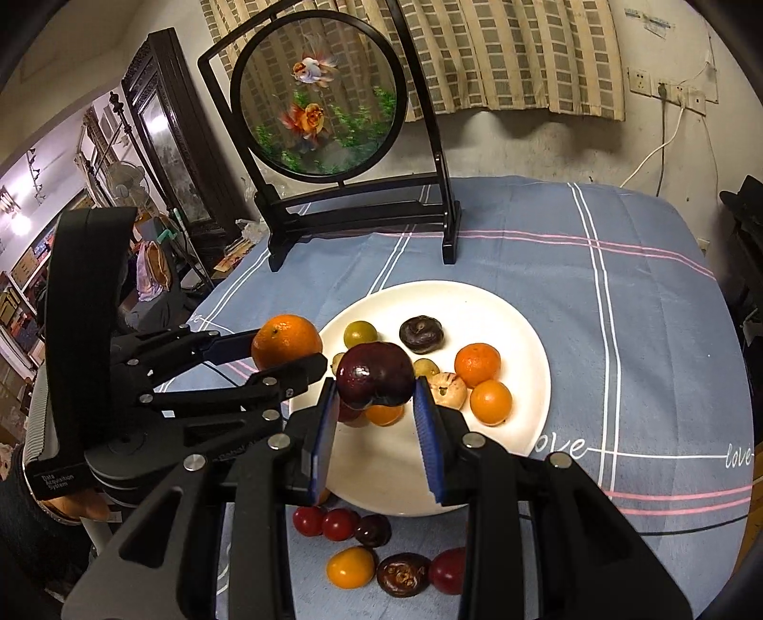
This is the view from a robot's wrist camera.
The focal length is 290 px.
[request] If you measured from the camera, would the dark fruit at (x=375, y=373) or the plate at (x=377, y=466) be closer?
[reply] the dark fruit
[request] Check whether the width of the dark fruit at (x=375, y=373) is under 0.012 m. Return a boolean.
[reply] false
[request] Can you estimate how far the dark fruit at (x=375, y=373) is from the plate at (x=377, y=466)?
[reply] 0.176 m
